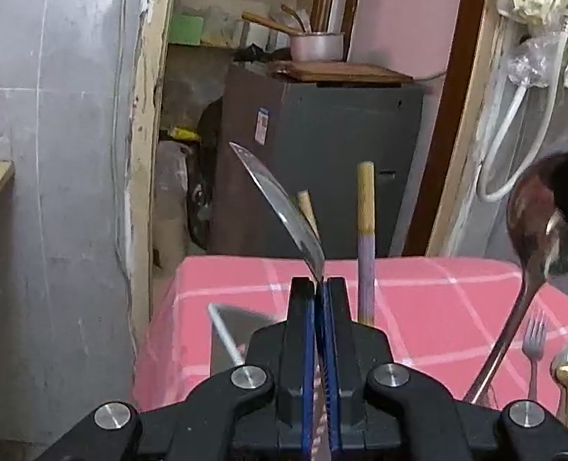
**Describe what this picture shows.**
A black gripper is in front of a table with a pink and white checked cloth, with several utensils standing up around it, and a dark cabinet-like object with a pot on top is seen through a doorway behind.

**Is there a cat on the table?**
No, there is no cat on the table.

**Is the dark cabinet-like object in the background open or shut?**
Shut

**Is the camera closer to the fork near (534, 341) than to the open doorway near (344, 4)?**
yes

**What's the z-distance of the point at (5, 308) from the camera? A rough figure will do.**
~0.72 metres

